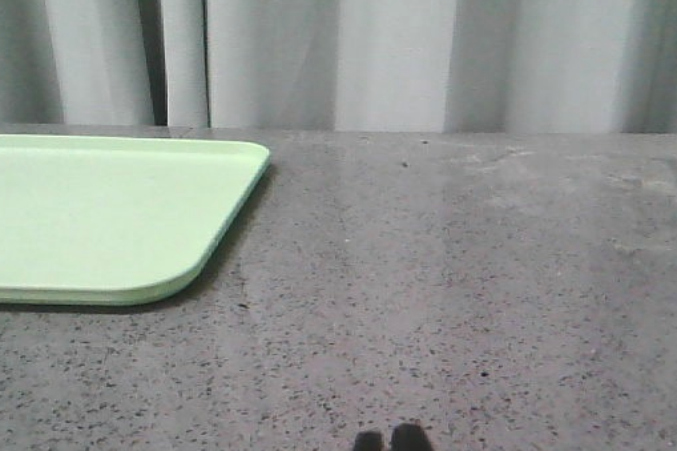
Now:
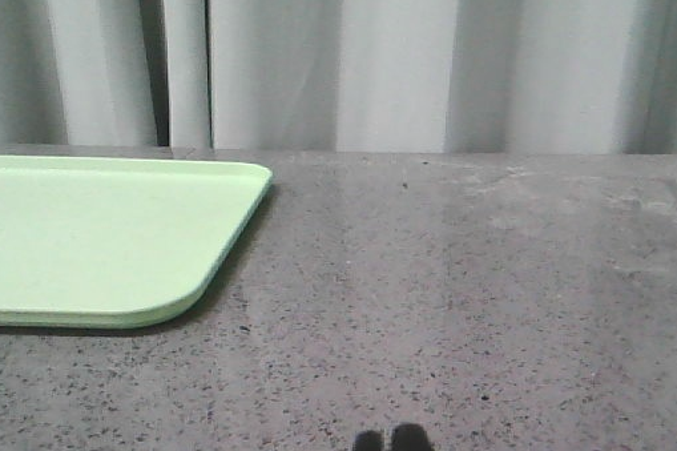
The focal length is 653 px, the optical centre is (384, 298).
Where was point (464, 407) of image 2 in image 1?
[464, 383]
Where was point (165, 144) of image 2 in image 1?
[162, 123]
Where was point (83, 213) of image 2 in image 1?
[80, 192]
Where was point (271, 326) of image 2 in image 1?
[270, 304]
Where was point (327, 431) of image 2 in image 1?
[326, 407]
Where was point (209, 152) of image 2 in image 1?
[207, 131]
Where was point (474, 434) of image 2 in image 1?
[473, 409]
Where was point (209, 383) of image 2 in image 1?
[208, 360]
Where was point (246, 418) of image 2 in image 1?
[245, 393]
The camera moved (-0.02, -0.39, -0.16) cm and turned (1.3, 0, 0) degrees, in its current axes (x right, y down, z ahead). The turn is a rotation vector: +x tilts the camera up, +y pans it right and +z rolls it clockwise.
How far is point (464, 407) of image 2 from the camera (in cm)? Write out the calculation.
Same point in image 1: (464, 383)
Lens distortion: small
Corrected for the turn = (464, 383) rotated by (-1.3, 0, 0) degrees = (464, 398)
Disparity in y = 398 − 407 = -9 px, too small to triangulate
Estimated depth ≈ 26.6 cm
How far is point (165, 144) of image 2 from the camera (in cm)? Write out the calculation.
Same point in image 1: (162, 123)
Lens distortion: small
Corrected for the turn = (162, 123) rotated by (-1.3, 0, 0) degrees = (163, 139)
Disparity in y = 139 − 144 = -5 px, too small to triangulate
Estimated depth ≈ 66.7 cm
